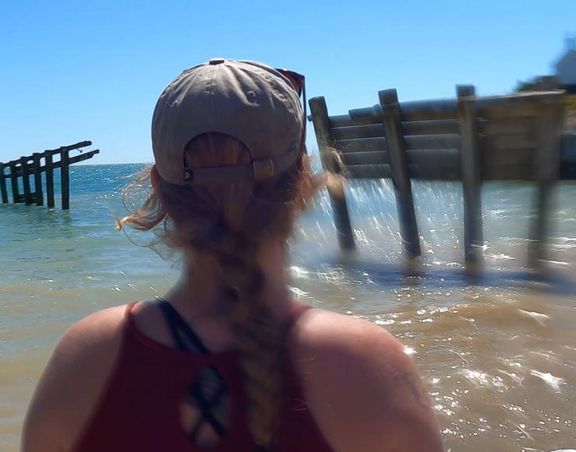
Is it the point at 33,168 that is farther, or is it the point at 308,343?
the point at 33,168

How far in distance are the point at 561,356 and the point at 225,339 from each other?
3661 mm

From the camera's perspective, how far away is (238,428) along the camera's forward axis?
112cm

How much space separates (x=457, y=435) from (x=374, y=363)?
96.5 inches

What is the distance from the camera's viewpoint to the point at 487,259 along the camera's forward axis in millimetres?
8019

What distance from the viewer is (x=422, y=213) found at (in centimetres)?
1354

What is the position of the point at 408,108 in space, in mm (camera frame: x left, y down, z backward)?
(-1349, -1319, -7650)

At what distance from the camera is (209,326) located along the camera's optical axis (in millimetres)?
1158

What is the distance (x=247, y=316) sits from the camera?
1.15 metres

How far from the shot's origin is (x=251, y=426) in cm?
110

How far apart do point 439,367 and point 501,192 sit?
15336mm

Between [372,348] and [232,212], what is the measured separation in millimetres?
330

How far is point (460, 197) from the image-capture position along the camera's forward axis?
47.8 ft

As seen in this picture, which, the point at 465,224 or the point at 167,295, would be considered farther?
the point at 465,224

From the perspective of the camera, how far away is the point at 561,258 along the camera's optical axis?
785 cm

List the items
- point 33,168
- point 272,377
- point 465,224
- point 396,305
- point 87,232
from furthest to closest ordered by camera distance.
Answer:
point 33,168 > point 87,232 > point 465,224 > point 396,305 > point 272,377

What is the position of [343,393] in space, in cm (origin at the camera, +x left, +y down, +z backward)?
(-9, 28, -111)

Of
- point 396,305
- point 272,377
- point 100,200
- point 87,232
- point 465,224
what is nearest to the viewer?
point 272,377

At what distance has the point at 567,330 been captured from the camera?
4.84 meters

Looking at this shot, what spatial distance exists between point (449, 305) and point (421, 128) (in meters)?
2.54

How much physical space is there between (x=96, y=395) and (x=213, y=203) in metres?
0.38

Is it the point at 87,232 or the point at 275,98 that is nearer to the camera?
the point at 275,98

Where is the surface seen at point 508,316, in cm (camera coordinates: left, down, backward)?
(-172, 71, -533)
